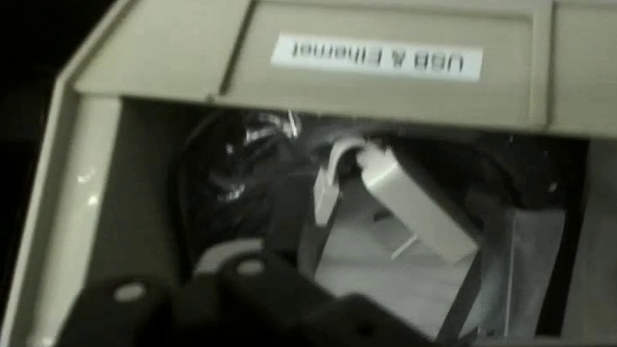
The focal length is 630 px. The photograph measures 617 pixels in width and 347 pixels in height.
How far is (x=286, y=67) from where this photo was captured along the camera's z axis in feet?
0.66

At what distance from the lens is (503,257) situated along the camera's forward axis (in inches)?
9.75

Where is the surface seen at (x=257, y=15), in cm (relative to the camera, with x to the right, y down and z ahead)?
(-1.6, -5.3, 21.3)

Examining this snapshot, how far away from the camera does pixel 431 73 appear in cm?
19.1

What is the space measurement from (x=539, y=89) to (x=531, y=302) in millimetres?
108

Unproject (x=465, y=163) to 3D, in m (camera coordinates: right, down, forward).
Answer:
(0.060, -0.004, 0.236)

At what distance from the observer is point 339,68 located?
0.646 feet

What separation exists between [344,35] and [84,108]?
90 mm

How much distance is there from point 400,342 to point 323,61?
12.8 centimetres

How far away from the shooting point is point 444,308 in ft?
0.88

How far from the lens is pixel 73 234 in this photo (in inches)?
9.03

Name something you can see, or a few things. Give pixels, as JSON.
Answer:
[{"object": "short cable", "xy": [417, 208]}]

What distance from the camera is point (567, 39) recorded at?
0.19m

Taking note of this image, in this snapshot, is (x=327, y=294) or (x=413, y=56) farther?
(x=413, y=56)

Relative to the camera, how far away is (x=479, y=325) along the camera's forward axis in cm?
26.4

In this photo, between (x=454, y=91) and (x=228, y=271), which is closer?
(x=228, y=271)

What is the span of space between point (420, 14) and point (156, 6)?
0.09 metres
